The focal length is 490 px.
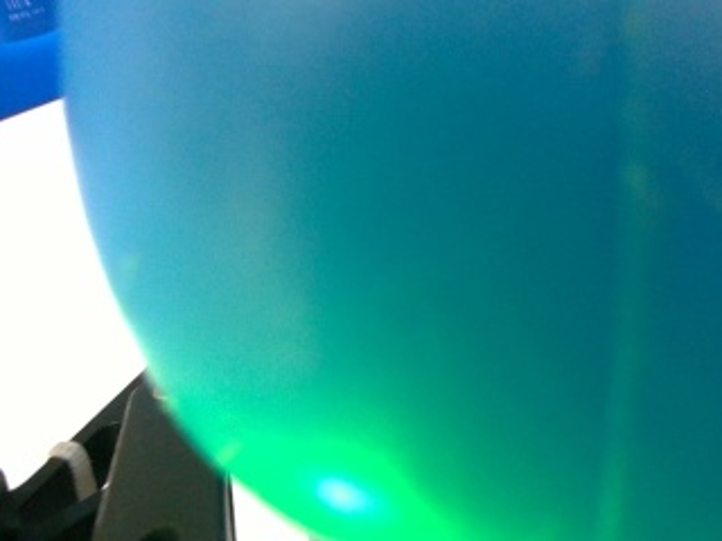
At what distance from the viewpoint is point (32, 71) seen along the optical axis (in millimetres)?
382

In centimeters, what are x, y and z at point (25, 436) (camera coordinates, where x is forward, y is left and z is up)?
(18.3, 12.3, -6.1)

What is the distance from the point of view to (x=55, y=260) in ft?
0.82

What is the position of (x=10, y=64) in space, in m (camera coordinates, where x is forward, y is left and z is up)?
(0.372, 0.263, 0.155)

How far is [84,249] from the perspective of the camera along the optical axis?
25.4cm

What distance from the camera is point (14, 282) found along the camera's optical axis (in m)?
0.24

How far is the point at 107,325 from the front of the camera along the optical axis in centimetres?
21.8

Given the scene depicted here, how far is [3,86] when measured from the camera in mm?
373

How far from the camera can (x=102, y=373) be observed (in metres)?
0.20

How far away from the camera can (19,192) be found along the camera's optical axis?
0.30 metres

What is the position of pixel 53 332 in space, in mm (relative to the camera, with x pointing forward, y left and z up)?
(217, 134, -27)

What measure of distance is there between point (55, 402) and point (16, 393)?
0.02m

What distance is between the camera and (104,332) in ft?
0.71
